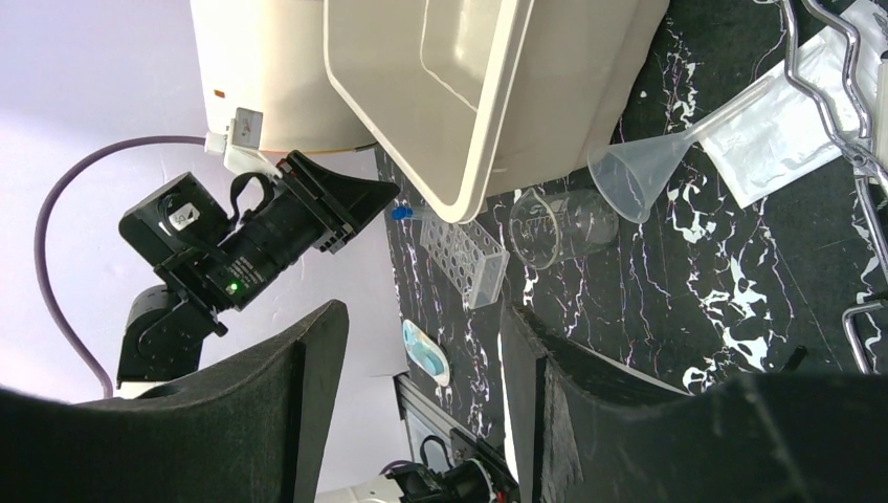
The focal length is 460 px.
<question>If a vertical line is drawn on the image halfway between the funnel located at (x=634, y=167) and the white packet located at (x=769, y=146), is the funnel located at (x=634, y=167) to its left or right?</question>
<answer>left</answer>
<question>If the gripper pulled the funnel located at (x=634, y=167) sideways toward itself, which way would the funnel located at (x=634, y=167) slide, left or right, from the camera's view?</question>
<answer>left</answer>
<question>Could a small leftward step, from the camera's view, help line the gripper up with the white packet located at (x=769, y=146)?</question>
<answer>no</answer>
